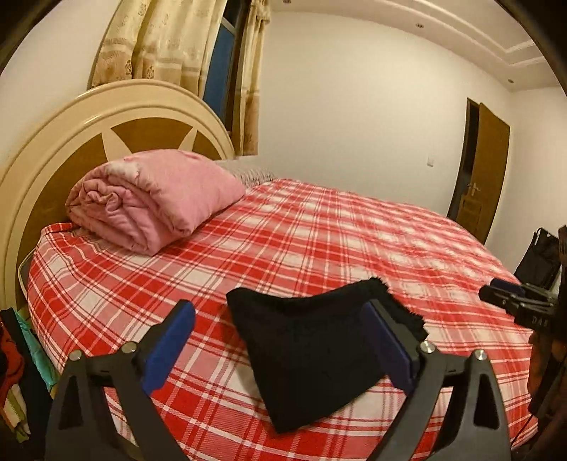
Camera distance of the spot at (409, 201)? Round it.
Answer:
2.1 m.
Less than 0.89 m from the camera: is that where the spot at (265, 259) is? (Y/N)
Answer:
Y.
From the camera, how far is the spot at (323, 168)? Round it.
Answer:
2.2 m.
How far into the scene is the spot at (319, 131), counting from the camera? Round it.
Answer:
2.0 m.
